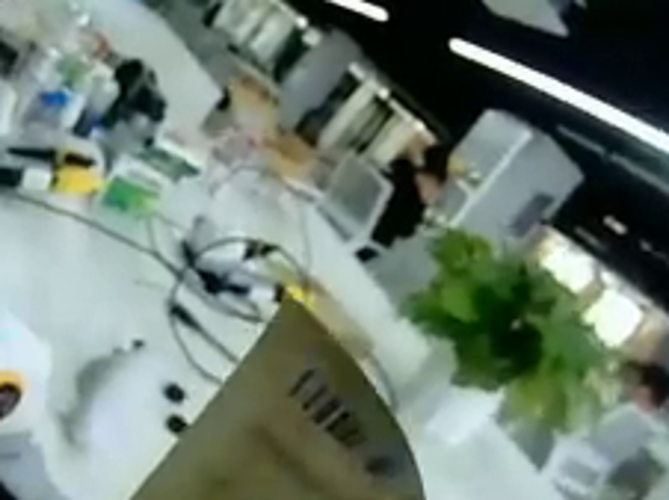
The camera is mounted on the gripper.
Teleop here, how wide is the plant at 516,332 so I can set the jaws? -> That'd be about 19.0 centimeters.
